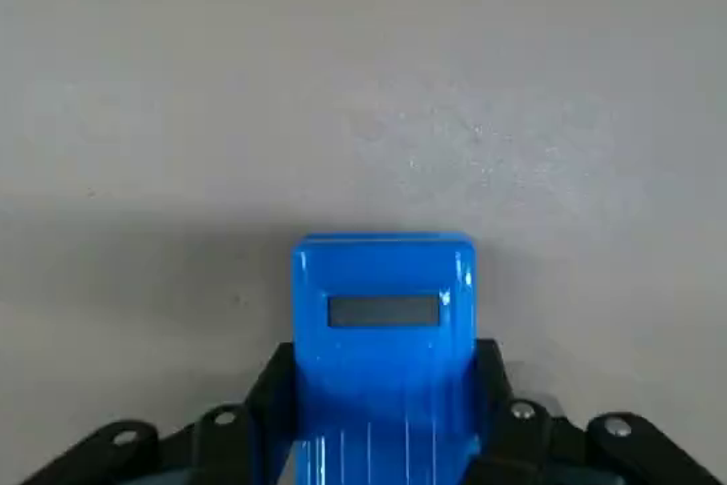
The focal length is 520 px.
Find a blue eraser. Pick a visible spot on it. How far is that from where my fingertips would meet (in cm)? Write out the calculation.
Where the fingertips would meet: pixel (391, 360), depth ≈ 15.6 cm
Blue eraser: pixel (386, 324), depth ≈ 13.8 cm
Ahead = object depth − fingertip depth = 13.8 − 15.6 = -1.8 cm
Right of the fingertips ≈ 0.0 cm
Down from the fingertips ≈ -1.6 cm
Total distance = √(ahead² + right² + down²) = √((-1.8)² + 0.0² + (-1.6)²) = 2.4 cm
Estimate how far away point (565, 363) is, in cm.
17.1
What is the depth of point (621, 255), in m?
0.175
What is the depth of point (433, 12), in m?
0.177
